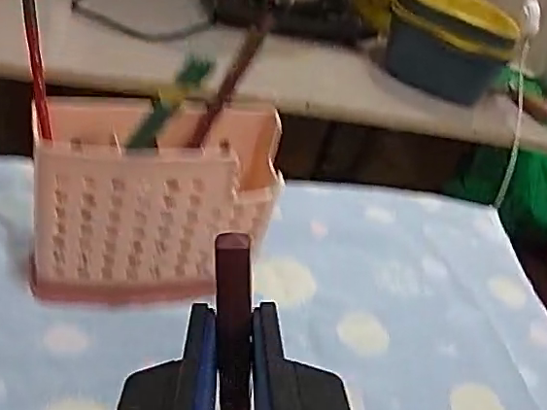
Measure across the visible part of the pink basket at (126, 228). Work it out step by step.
Physical size ≈ 18.0 cm
Edge pixels: (34, 200), (275, 203)
Size in pixels = √((275 - 34)² + (203 - 200)²) = 241 px
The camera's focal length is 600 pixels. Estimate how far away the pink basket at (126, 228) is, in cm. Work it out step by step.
Depth = focal length · physical size / size in pixels = 600 · 18.0 / 241 = 44.8 cm
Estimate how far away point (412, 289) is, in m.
0.556
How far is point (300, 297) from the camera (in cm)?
51.4
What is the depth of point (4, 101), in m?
0.815
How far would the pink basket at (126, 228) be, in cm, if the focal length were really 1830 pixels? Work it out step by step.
Depth = focal length · physical size / size in pixels = 1830 · 18.0 / 241 = 136.7 cm
